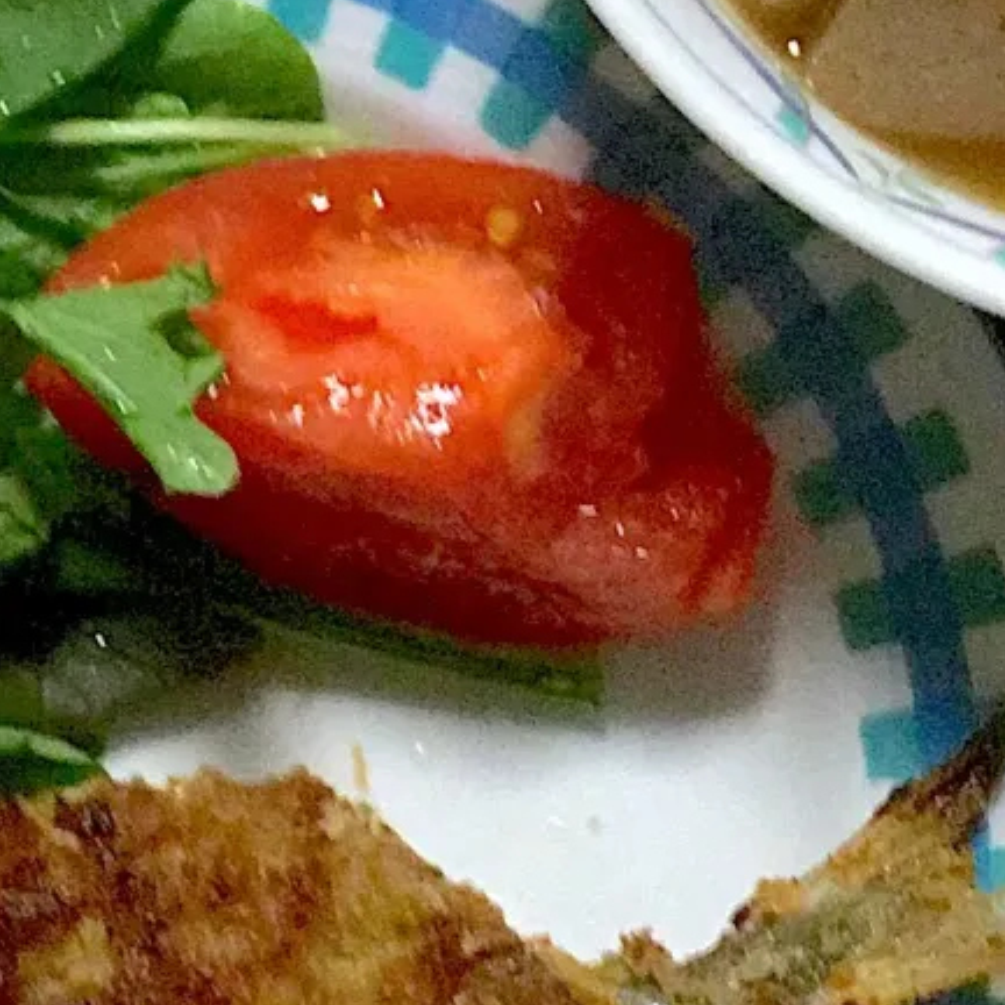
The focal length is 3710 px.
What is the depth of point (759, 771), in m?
0.35
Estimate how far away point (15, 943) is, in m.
0.34
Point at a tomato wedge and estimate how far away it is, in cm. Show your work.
Position in the image: (450, 394)
Edges: (98, 240), (761, 538)
Span in the image = √((761 - 98)² + (538 - 240)²) = 727 px
Physical span ≈ 6.7 cm
Distance from the camera = focal length · physical span / span in the image = 3710 · 6.7 / 727 = 34.2 cm
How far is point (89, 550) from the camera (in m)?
0.35
